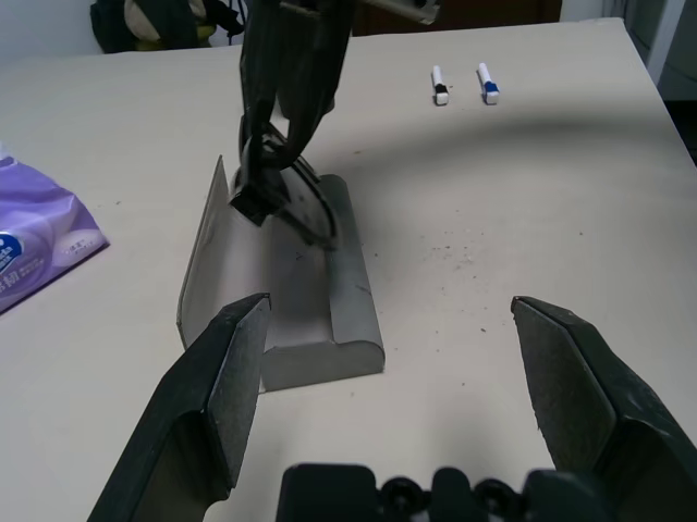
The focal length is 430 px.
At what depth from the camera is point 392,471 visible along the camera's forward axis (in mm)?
162

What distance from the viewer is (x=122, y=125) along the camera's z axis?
520 mm

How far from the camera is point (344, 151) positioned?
1.236 feet

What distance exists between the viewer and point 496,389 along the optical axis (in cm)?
18.1

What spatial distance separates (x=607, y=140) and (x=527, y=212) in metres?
0.119

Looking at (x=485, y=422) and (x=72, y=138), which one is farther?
(x=72, y=138)

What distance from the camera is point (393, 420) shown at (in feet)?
0.583

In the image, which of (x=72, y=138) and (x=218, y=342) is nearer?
(x=218, y=342)

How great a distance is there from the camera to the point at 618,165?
30.0 centimetres

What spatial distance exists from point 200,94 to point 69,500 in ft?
1.733

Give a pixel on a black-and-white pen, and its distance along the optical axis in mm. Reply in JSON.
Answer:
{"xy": [436, 84], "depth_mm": 458}

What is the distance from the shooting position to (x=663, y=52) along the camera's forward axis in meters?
1.176

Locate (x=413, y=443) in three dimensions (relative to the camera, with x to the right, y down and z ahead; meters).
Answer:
(0.024, 0.071, 0.169)

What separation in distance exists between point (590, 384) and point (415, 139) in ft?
1.064

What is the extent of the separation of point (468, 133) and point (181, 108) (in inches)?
14.49

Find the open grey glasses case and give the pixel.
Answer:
(349, 294)

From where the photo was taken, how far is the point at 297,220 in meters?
0.178

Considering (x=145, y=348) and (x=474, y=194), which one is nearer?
(x=145, y=348)

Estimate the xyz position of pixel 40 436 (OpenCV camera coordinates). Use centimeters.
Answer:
(-14.4, 8.0, 19.5)
